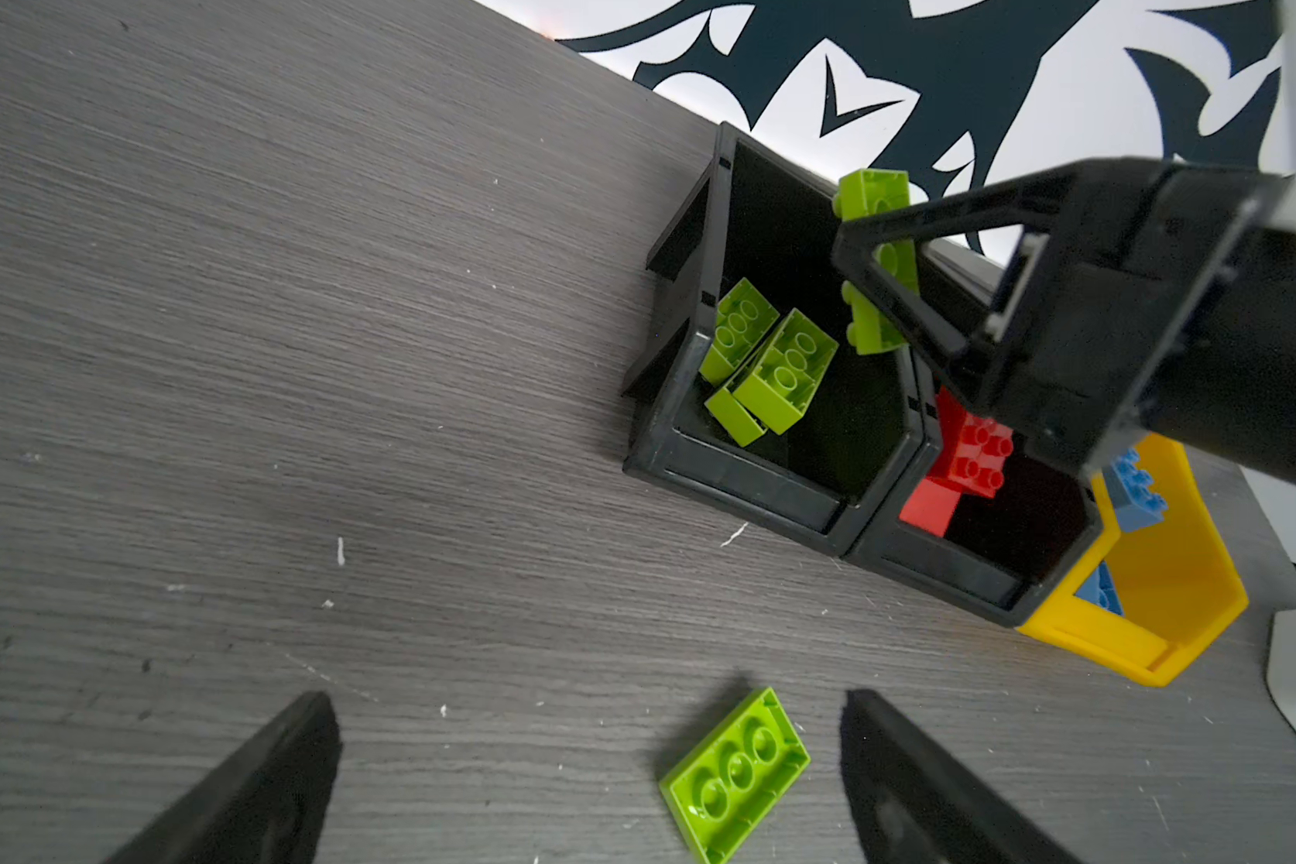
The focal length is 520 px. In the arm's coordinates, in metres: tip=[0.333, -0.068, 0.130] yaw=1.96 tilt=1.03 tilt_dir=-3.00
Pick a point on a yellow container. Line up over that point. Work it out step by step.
Yellow container: pixel (1180, 588)
Where the gripper would land: (456, 737)
Error right in the picture ≈ 0.414 m
Error up in the picture ≈ 0.069 m
Picture right, in the arm's axes = (cos(yaw), sin(yaw)) = (cos(1.96), sin(1.96)) = (-0.379, 0.925)
Picture up, in the arm's axes = (-sin(yaw), cos(yaw)) = (-0.925, -0.379)
Move = error right × picture right + error up × picture up = 0.414 × (-0.379, 0.925) + 0.069 × (-0.925, -0.379) = (-0.221, 0.357) m
Goal = tip + move = (0.333, -0.068) + (-0.221, 0.357) = (0.112, 0.289) m
Length of the move = √((-0.221)² + 0.357²) = 0.420 m
Lined up before moving (within 0.02 m)? 0.420 ≥ 0.02, so no
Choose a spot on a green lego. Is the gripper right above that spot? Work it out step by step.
Green lego: pixel (726, 785)
Where the gripper would land: (456, 737)
Error right in the picture ≈ 0.108 m
Error up in the picture ≈ -0.017 m
Picture right, in the arm's axes = (cos(yaw), sin(yaw)) = (cos(1.96), sin(1.96)) = (-0.379, 0.925)
Picture up, in the arm's axes = (-sin(yaw), cos(yaw)) = (-0.925, -0.379)
Move = error right × picture right + error up × picture up = 0.108 × (-0.379, 0.925) + (-0.017) × (-0.925, -0.379) = (-0.025, 0.106) m
Goal = tip + move = (0.333, -0.068) + (-0.025, 0.106) = (0.308, 0.038) m
Length of the move = √((-0.025)² + 0.106²) = 0.109 m
Lined up (within 0.02 m)? 0.109 ≥ 0.02, so no
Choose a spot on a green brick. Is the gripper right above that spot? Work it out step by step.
Green brick: pixel (788, 372)
Where the gripper would land: (456, 737)
Error right in the picture ≈ 0.142 m
Error up in the picture ≈ 0.150 m
Picture right, in the arm's axes = (cos(yaw), sin(yaw)) = (cos(1.96), sin(1.96)) = (-0.379, 0.925)
Picture up, in the arm's axes = (-sin(yaw), cos(yaw)) = (-0.925, -0.379)
Move = error right × picture right + error up × picture up = 0.142 × (-0.379, 0.925) + 0.150 × (-0.925, -0.379) = (-0.193, 0.074) m
Goal = tip + move = (0.333, -0.068) + (-0.193, 0.074) = (0.140, 0.006) m
Length of the move = √((-0.193)² + 0.074²) = 0.207 m
Lined up (within 0.02 m)? 0.207 ≥ 0.02, so no
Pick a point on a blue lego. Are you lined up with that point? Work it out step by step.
Blue lego: pixel (1139, 504)
Where the gripper would land: (456, 737)
Error right in the picture ≈ 0.362 m
Error up in the picture ≈ 0.105 m
Picture right, in the arm's axes = (cos(yaw), sin(yaw)) = (cos(1.96), sin(1.96)) = (-0.379, 0.925)
Picture up, in the arm's axes = (-sin(yaw), cos(yaw)) = (-0.925, -0.379)
Move = error right × picture right + error up × picture up = 0.362 × (-0.379, 0.925) + 0.105 × (-0.925, -0.379) = (-0.234, 0.295) m
Goal = tip + move = (0.333, -0.068) + (-0.234, 0.295) = (0.099, 0.227) m
Length of the move = √((-0.234)² + 0.295²) = 0.377 m
Lined up (within 0.02 m)? 0.377 ≥ 0.02, so no
